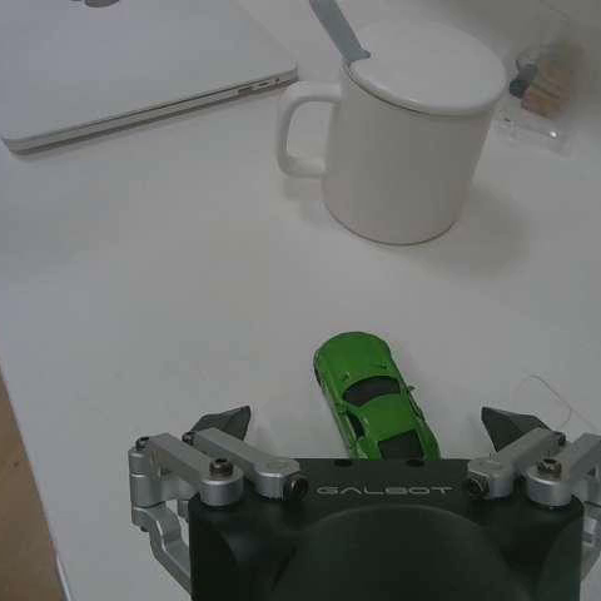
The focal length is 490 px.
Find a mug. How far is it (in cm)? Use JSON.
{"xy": [395, 172], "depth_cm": 26.0}
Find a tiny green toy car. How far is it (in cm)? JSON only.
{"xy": [378, 416], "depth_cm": 21.0}
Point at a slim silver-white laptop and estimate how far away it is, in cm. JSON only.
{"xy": [71, 69], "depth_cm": 34.8}
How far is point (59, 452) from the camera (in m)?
0.210
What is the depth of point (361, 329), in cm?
26.4
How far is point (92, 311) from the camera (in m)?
0.252
